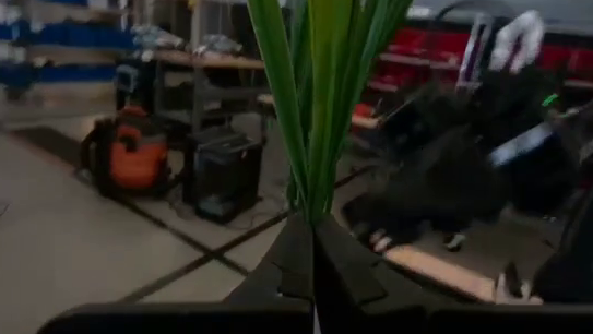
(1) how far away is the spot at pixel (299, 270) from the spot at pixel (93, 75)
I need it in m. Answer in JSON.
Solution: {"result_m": 5.58}
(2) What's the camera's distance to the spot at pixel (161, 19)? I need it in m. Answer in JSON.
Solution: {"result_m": 4.48}
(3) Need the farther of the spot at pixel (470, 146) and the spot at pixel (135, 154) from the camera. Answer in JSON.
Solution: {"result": "spot at pixel (135, 154)"}
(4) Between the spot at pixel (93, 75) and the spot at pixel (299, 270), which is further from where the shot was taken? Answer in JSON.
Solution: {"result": "spot at pixel (93, 75)"}
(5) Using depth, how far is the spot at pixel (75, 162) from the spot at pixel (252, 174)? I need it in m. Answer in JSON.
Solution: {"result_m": 1.75}
